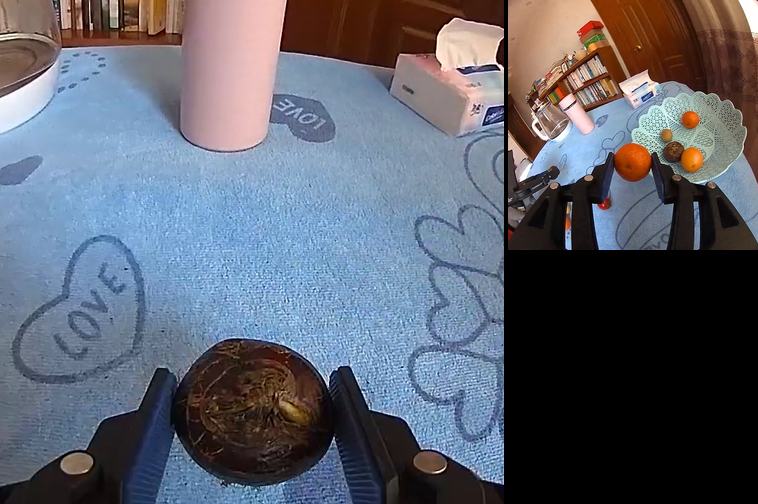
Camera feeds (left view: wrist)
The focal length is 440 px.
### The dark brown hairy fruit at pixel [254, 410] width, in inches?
1.7 inches

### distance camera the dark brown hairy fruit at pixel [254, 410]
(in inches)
4.1 inches

